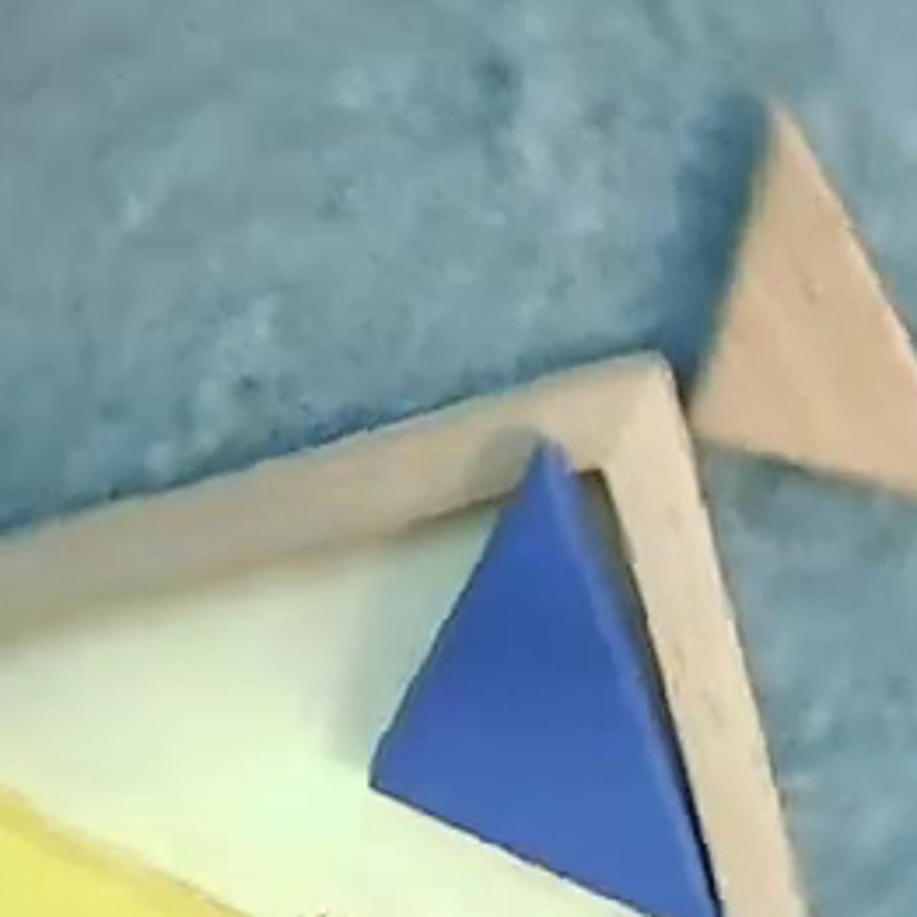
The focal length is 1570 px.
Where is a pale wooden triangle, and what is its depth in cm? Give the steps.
Position in the image: (817, 379)
Opposite edges: (689, 411), (892, 307)
Apparent size = sqrt((892 - 689)^2 + (411 - 307)^2) = 228 px
True size: about 2.3 cm
Distance from the camera = focal length * true size / apparent size = 1570 * 2.3 / 228 = 15.8 cm
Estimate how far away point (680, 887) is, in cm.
18.8
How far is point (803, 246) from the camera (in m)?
0.161
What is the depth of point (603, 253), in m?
0.171
